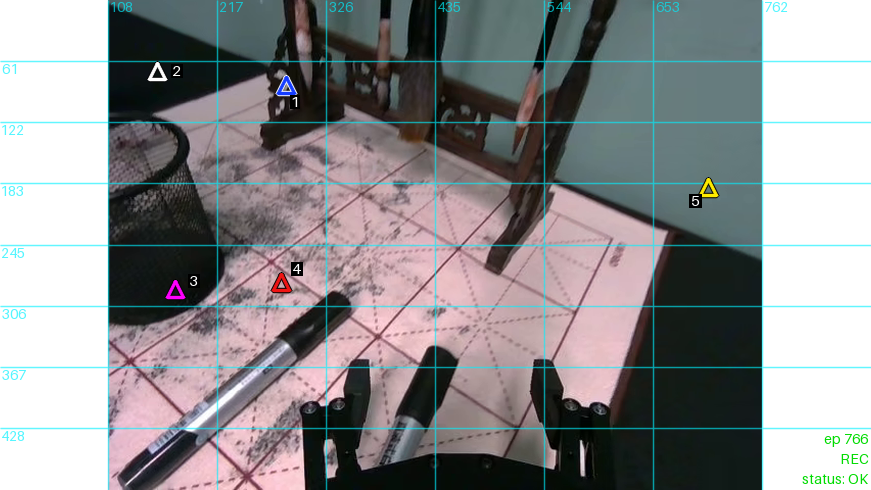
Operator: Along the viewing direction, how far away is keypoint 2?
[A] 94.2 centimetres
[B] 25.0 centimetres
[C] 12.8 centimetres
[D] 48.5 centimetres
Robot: D
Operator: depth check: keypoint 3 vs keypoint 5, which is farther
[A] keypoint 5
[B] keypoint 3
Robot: A
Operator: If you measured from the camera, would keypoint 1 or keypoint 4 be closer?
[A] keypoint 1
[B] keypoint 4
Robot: B
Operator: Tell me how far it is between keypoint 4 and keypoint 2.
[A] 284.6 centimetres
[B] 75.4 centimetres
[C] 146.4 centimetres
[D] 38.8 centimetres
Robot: D
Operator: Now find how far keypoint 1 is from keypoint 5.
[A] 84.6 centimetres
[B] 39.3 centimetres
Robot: B
